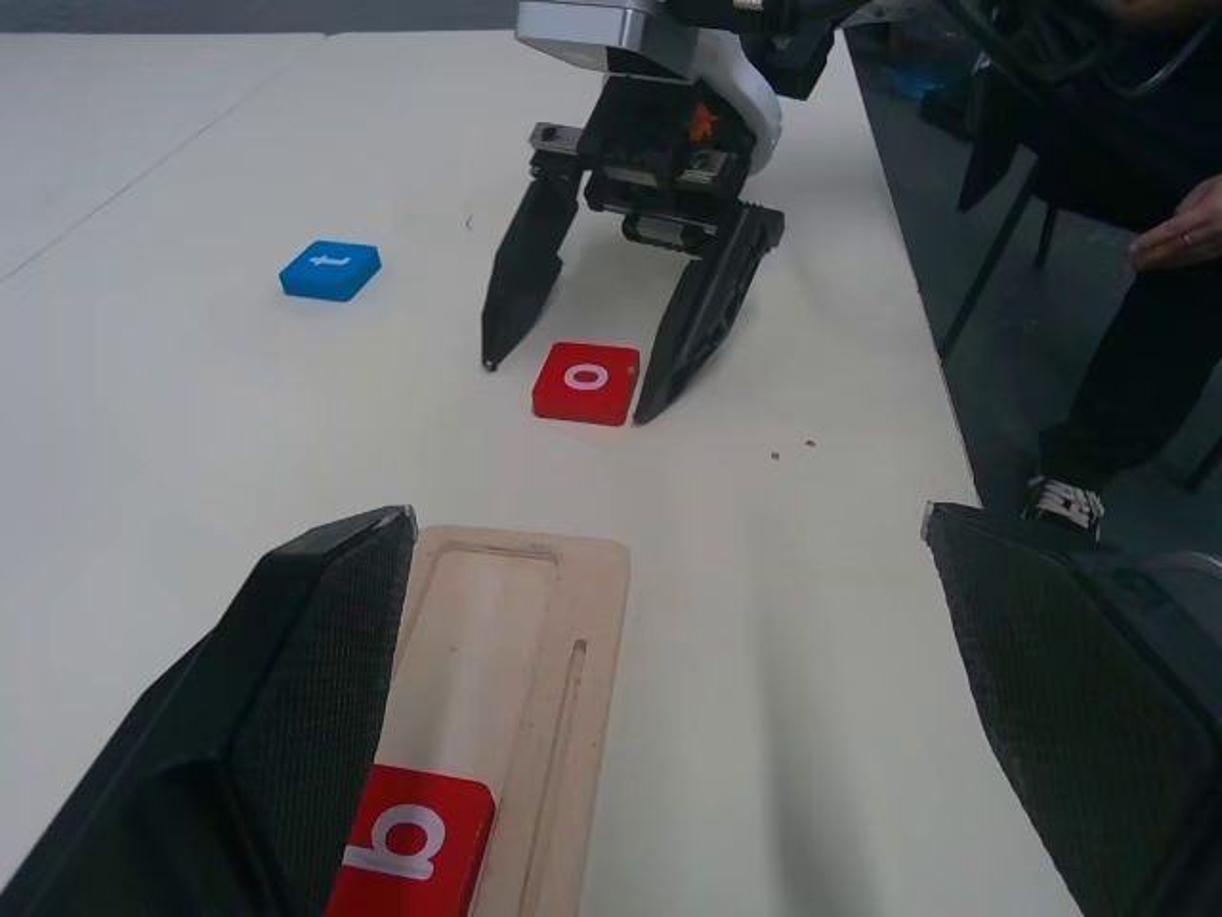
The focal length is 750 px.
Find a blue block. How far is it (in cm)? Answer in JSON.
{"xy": [333, 272], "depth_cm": 30.0}
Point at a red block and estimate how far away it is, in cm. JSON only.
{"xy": [587, 381], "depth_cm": 24.6}
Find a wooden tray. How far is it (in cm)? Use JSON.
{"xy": [506, 650], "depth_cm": 17.7}
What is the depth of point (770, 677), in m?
0.17
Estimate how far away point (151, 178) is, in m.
0.40
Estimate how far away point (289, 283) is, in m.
0.30
